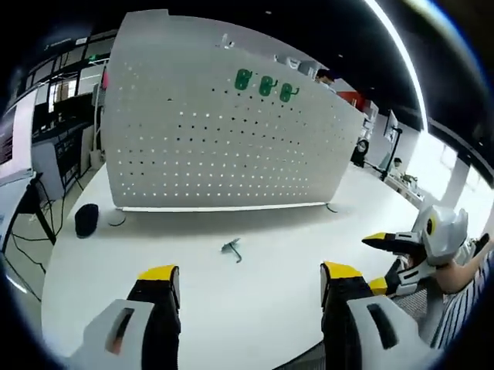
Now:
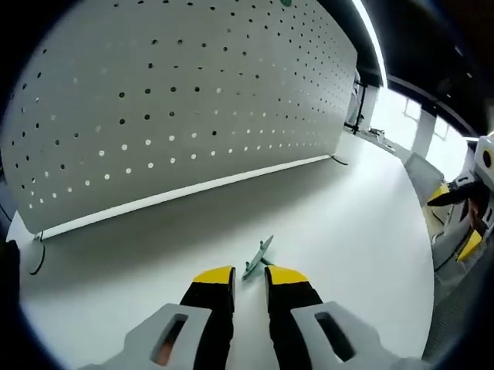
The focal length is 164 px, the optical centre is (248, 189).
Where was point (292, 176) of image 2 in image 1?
[281, 213]
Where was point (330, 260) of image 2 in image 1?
[271, 259]
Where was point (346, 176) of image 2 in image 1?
[327, 220]
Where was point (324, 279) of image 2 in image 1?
[261, 264]
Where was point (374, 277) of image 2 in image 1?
[293, 279]
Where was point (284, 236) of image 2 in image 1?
[253, 241]
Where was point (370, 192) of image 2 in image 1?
[339, 235]
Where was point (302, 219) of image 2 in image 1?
[269, 237]
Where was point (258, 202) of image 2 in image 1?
[250, 222]
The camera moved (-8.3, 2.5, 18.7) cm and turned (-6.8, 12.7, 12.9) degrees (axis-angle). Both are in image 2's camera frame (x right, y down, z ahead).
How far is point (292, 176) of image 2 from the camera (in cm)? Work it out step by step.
Match in image 1: (281, 213)
Lens distortion: small
Corrected for the turn = (281, 213) rotated by (6.8, -12.7, -12.9) degrees = (247, 189)
Disparity in x = 247 − 292 = -45 px
Pixels from centre = 247 − 248 = -1 px
Depth = (focal length × move right − pixels from centre × move ahead) / disparity = (164 × (-8.3) − (-1) × 18.7) / (-45) = (-1361.2 − (-18.7)) / (-45) = -1342.5 / (-45) = 29.8 cm
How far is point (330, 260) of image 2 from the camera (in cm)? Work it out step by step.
Match in image 1: (271, 259)
Lens distortion: too large to triangulate
Depth ≈ 14.2 cm
